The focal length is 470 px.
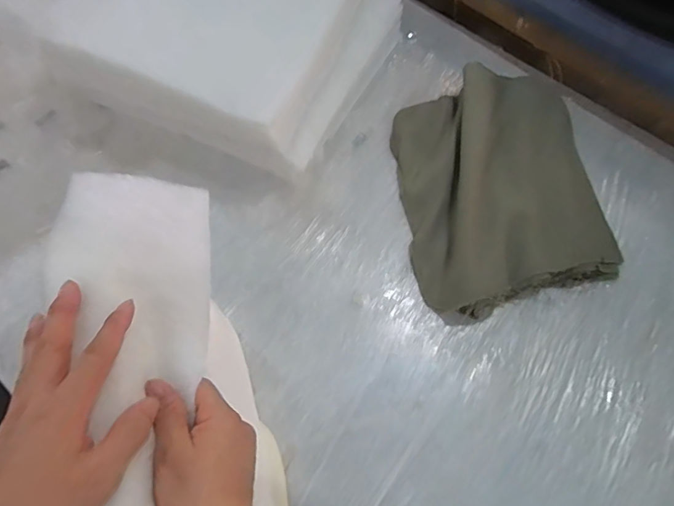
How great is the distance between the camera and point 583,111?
1044mm

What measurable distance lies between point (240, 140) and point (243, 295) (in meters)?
0.302

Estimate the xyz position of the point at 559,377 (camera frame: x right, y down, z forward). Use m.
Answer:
(0.363, 0.203, 0.767)

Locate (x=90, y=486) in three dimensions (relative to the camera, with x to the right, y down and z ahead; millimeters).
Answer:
(-158, 150, 301)

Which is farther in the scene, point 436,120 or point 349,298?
point 436,120

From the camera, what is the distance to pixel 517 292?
80.8 cm

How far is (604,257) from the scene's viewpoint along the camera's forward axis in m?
0.836

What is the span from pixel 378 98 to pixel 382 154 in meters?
0.143

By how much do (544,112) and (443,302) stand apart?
49.8 centimetres

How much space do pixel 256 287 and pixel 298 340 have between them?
11.9 centimetres

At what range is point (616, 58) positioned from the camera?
1.003 metres

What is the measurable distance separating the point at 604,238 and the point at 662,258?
0.116 m

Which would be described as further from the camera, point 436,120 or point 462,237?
point 436,120

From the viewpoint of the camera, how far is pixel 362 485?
691 millimetres

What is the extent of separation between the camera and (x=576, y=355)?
78.5 cm

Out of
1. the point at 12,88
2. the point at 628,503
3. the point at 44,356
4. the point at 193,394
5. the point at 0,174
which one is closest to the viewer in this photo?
the point at 44,356

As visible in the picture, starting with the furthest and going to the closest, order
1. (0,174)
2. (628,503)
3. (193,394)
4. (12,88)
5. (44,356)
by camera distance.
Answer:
(12,88) → (0,174) → (628,503) → (193,394) → (44,356)

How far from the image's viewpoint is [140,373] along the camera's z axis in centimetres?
38.6

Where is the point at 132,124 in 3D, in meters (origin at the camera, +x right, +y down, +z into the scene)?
(-0.399, -0.250, 0.919)

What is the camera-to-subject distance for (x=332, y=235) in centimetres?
86.5

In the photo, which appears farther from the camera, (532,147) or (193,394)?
(532,147)

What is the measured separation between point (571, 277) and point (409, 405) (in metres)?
0.369

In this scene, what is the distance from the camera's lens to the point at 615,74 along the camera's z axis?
1.030 m
